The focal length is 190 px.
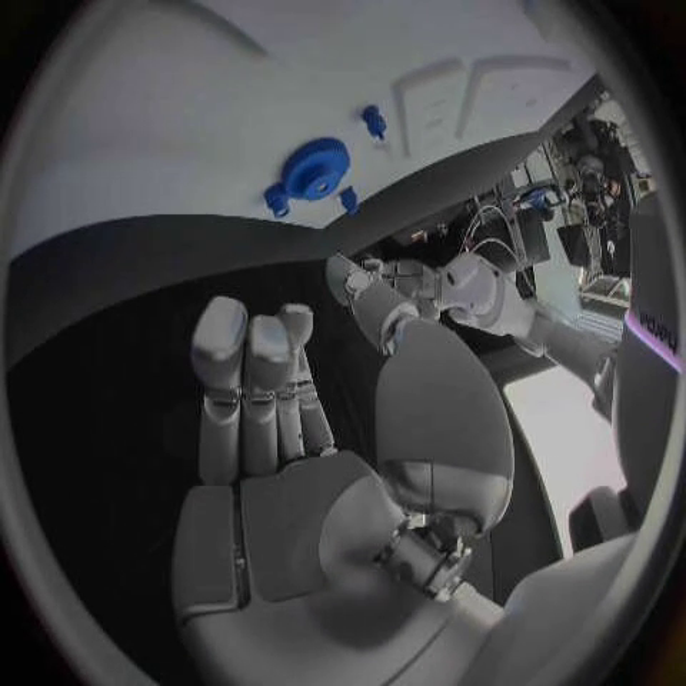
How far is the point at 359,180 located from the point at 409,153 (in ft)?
0.22

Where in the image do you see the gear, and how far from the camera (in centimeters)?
[315,170], 13.1 centimeters

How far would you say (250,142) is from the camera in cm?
8.8

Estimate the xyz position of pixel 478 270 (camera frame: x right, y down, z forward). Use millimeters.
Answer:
(235, -96, 268)

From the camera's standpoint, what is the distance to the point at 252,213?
16.7cm

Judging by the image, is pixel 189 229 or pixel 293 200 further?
pixel 293 200

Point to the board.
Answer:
[216, 116]

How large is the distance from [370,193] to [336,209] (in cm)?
5.7

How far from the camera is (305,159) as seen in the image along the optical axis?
4.62 inches

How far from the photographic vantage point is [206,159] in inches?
3.12

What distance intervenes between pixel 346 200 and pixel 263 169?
0.425 feet

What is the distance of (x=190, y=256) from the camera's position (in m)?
0.17

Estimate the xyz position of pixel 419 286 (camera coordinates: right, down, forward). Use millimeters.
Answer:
(142, -79, 319)

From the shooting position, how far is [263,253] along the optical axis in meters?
0.30

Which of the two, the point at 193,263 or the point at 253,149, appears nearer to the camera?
the point at 253,149

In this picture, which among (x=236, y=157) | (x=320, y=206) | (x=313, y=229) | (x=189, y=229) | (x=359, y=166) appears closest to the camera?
(x=236, y=157)

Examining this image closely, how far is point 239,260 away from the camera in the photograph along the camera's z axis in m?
0.27

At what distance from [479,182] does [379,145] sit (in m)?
0.45

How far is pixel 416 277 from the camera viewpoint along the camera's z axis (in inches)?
12.53
